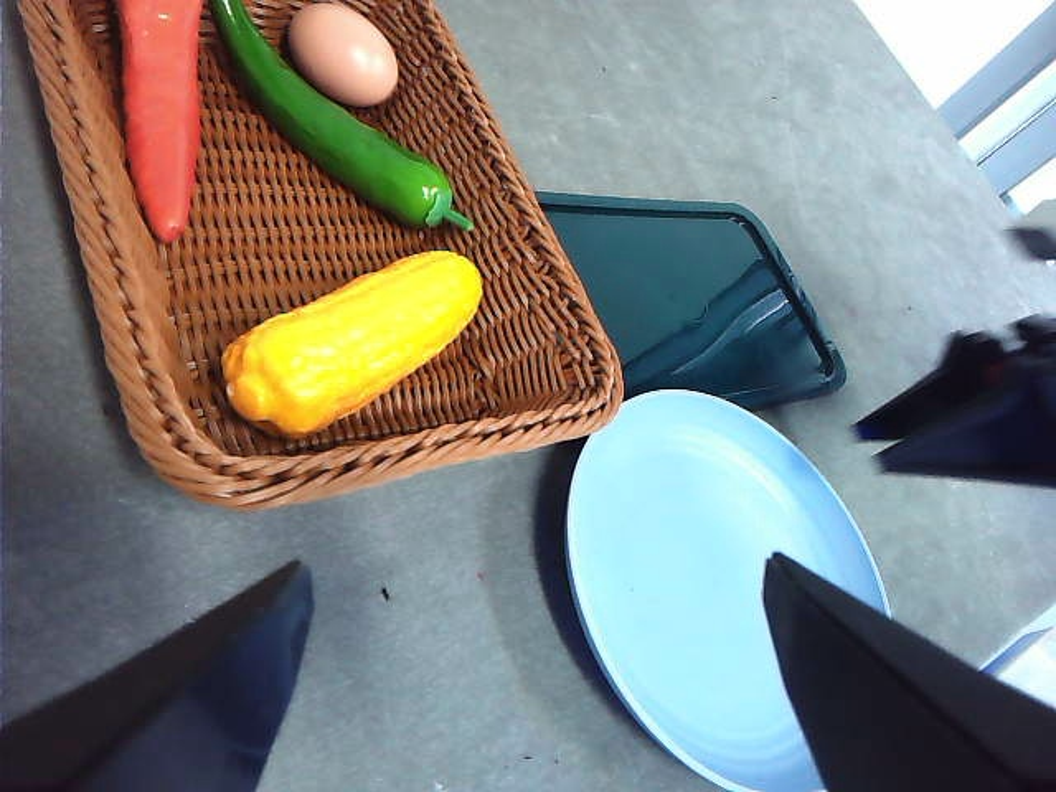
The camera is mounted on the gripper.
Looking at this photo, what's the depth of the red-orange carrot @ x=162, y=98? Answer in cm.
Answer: 31.0 centimetres or so.
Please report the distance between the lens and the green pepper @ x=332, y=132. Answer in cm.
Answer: 36.1 centimetres, roughly.
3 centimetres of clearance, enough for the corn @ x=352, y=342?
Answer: No.
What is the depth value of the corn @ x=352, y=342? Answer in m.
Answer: Somewhere near 0.277 metres.
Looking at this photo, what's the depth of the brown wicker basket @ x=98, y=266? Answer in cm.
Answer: Its depth is about 23.9 centimetres.
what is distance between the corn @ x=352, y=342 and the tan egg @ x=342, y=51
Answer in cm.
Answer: Around 18.9 centimetres.
